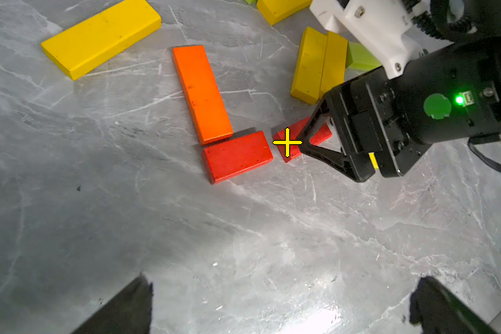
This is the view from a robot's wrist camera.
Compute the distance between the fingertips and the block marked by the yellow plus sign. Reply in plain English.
Straight-line range from the fingertips to the block marked by the yellow plus sign: 183 millimetres.
